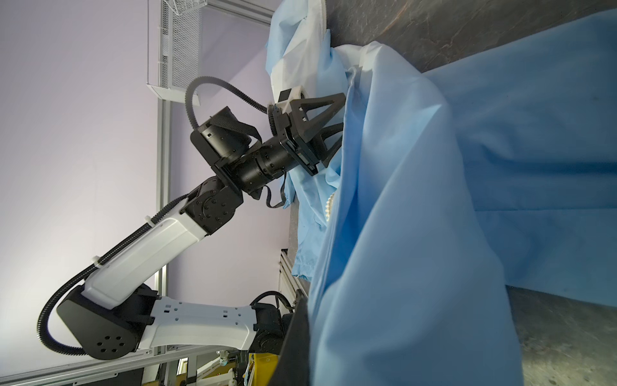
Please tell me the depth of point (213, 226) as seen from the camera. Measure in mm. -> 334 mm
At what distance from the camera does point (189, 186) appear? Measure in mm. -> 683 mm
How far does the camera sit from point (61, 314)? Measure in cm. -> 29.6 cm
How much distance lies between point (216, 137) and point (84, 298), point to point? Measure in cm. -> 28.6 cm
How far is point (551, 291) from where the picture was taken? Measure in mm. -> 142 mm
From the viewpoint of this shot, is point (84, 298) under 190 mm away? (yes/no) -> no
